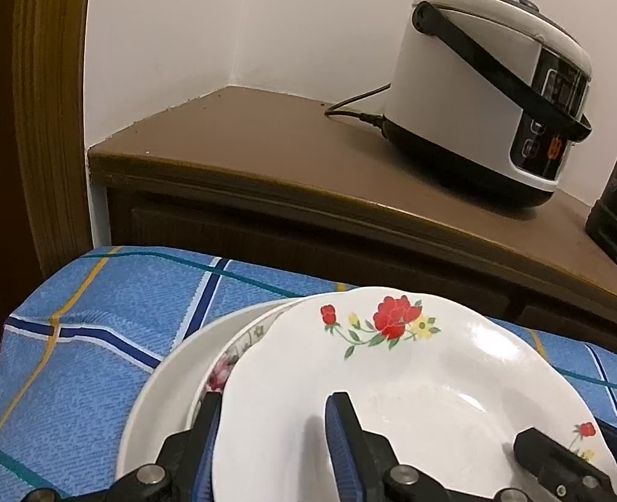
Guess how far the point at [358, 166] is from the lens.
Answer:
It's roughly 323 mm from the lens.
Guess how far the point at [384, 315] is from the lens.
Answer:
It's roughly 169 mm from the lens.
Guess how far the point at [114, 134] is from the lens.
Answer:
It's roughly 282 mm from the lens.
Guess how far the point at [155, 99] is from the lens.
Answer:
It's roughly 343 mm from the lens.
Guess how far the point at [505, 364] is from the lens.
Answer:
It's roughly 164 mm from the lens.
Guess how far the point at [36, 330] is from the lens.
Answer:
It's roughly 166 mm from the lens.
